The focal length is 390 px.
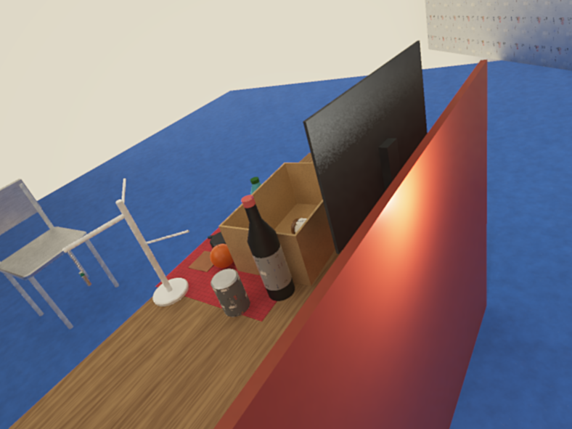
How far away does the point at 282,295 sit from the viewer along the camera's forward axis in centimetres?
101.5

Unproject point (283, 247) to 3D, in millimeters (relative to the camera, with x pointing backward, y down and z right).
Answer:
(-1004, 85, -7)

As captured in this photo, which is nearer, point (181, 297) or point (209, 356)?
point (209, 356)

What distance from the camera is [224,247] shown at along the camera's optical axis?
1.188 meters

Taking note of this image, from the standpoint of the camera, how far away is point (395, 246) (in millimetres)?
735

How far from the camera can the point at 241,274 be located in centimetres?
116.6

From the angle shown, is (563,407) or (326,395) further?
(563,407)

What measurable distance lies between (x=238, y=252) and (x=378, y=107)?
554mm

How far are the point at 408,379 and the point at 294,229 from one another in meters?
0.522

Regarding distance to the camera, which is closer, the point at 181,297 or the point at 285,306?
the point at 285,306

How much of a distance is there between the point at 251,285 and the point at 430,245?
50.0 centimetres

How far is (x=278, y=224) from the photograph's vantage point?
1336mm

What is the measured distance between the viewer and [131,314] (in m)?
2.393

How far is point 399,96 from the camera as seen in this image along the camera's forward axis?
1043mm

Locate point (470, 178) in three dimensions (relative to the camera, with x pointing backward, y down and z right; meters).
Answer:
(-1.196, -0.112, 0.572)

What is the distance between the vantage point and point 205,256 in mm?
1293

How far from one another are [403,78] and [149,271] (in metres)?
2.279
